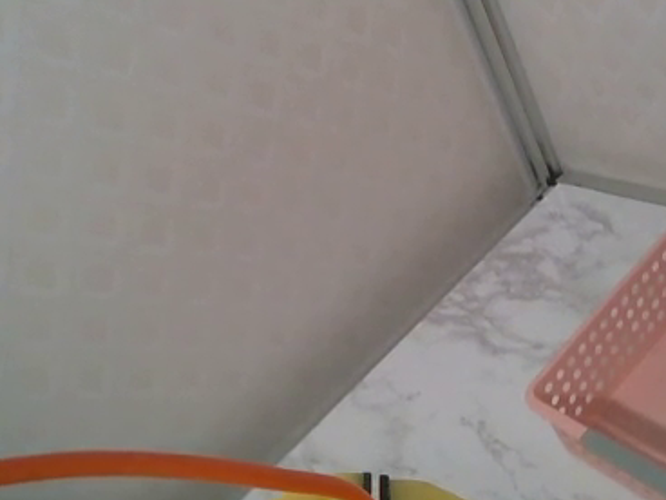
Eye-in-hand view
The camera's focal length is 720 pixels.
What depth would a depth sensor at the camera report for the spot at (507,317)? 75.1 cm
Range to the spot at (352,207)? 80.5 cm
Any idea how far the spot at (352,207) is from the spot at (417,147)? 10.9 cm
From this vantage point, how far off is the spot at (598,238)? 77.4 cm
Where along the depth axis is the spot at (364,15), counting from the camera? 75.1 cm
